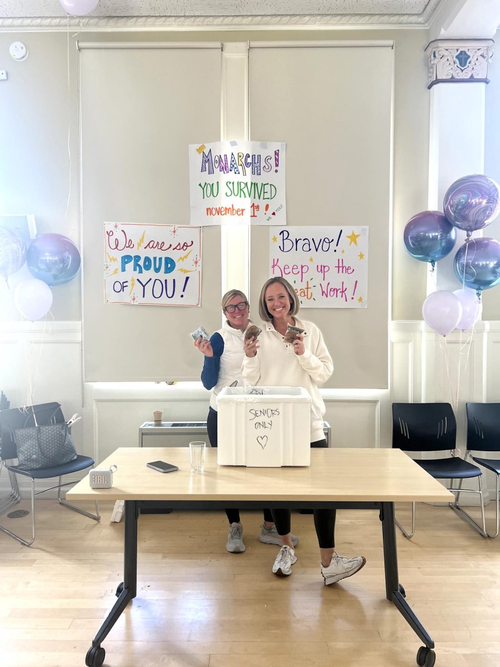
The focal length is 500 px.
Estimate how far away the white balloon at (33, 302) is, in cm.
343.4
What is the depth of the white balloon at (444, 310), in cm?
329.5
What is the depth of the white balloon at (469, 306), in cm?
343.2
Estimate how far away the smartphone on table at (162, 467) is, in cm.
213.5
